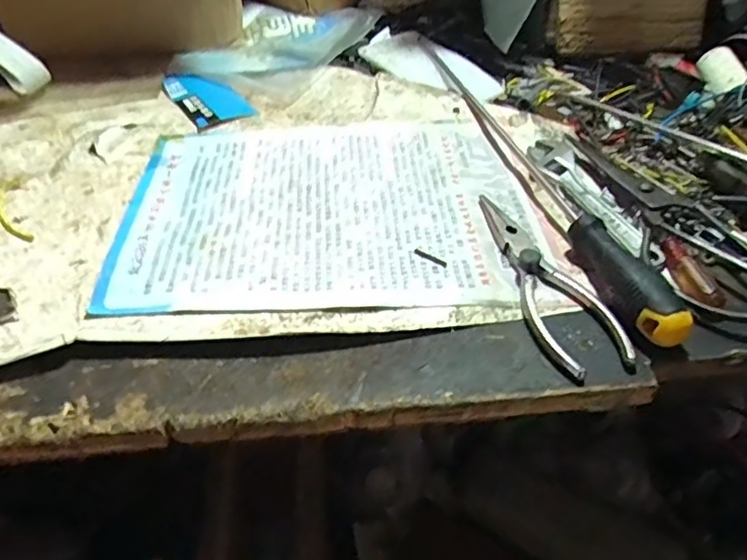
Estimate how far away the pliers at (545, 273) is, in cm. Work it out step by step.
Opposite edges: (479, 203), (636, 361)
Physical size across the view ≈ 13.5 cm
Size in pixels = sqrt((636 - 479)^2 + (361 - 203)^2) = 223 px
Focal length ≈ 590 px
Depth = focal length * physical size / size in pixels = 590 * 13.5 / 223 = 35.7 cm
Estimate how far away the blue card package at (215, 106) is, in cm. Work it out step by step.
Opposite edges: (162, 80), (256, 113)
Physical size across the view ≈ 8.7 cm
Size in pixels = sqrt((256 - 162)^2 + (113 - 80)^2) = 100 px
Depth = focal length * physical size / size in pixels = 590 * 8.7 / 100 = 51.3 cm
